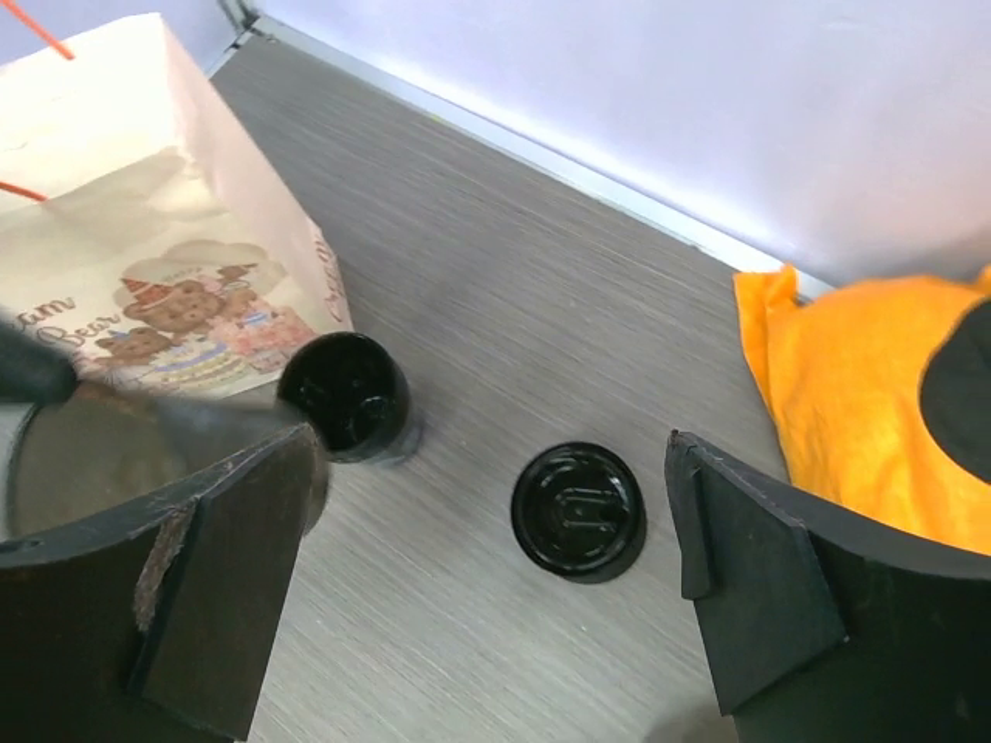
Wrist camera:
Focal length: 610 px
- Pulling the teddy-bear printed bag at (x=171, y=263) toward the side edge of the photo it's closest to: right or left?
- left
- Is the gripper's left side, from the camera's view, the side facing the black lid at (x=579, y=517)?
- no
